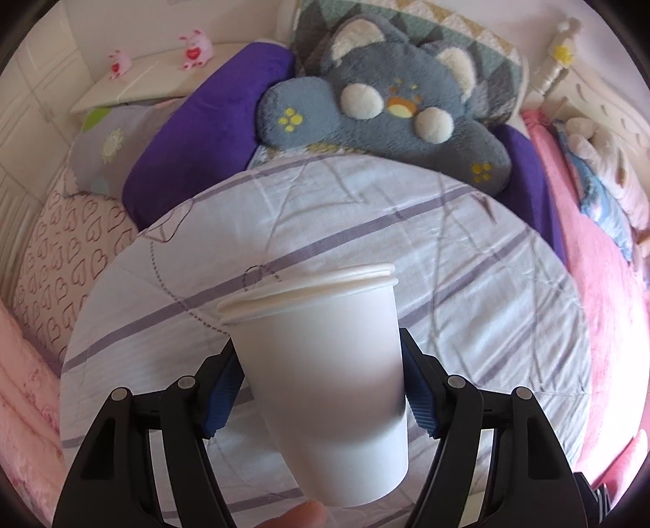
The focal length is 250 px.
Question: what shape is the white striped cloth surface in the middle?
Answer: It's roughly round.

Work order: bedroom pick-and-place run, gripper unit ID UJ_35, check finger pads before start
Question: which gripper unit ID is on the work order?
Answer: The gripper unit ID is UJ_35.

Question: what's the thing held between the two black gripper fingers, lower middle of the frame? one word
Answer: Cup

Question: farther from camera: the white paper cup at (325, 390) or the surface at (122, 288)?
Answer: surface at (122, 288)

Question: the surface at (270, 143) or the surface at (502, 273) nearer to camera
Answer: surface at (502, 273)

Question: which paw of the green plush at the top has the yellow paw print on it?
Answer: The plush is grey-blue, not green, and both of its paws have a yellow print.

